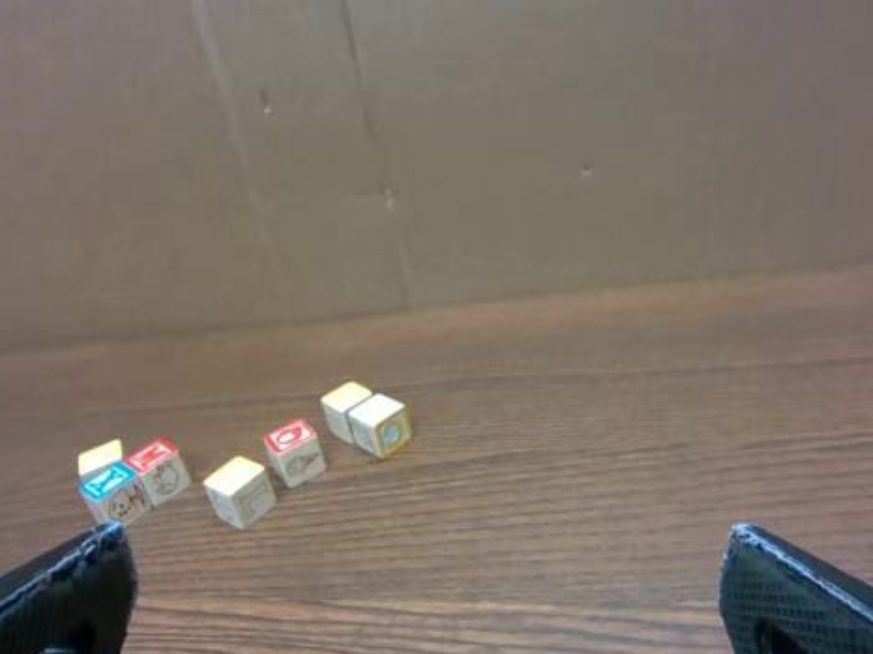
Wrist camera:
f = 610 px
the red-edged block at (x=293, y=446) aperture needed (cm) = 3.4
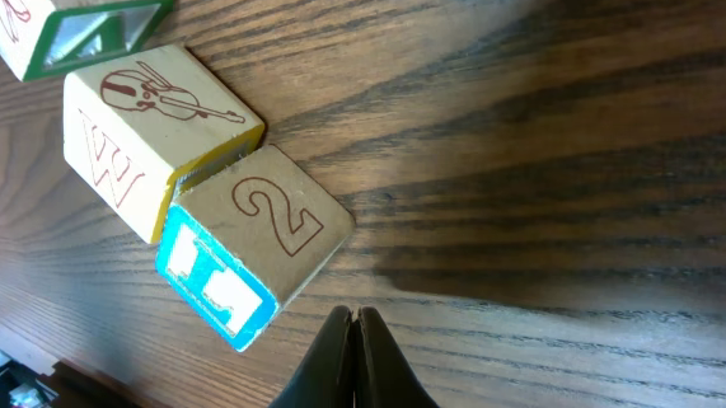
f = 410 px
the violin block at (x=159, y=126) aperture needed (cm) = 3.8
